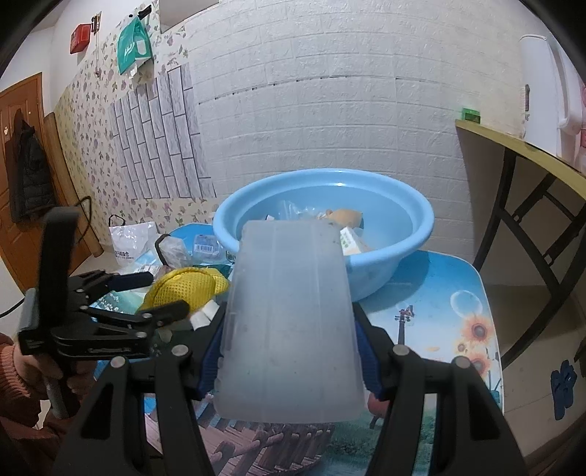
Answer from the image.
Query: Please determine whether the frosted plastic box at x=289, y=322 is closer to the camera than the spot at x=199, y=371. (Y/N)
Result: N.
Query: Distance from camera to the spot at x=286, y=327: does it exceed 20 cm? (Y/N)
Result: N.
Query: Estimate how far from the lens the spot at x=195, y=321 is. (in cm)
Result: 19.3 cm or so.
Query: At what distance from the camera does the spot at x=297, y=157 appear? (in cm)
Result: Its depth is about 70.1 cm.
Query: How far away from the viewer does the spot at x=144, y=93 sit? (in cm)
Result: Roughly 65.4 cm.
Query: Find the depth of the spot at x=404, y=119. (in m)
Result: Somewhere near 0.527 m.
